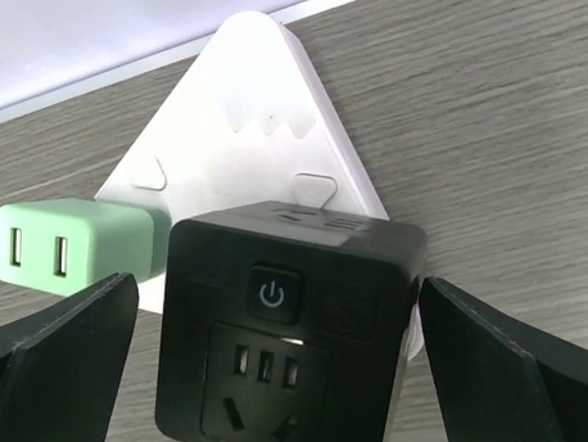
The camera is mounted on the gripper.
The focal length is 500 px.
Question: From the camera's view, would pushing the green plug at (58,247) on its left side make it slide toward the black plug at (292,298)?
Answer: yes

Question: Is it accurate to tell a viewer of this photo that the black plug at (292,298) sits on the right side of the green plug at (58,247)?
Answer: yes

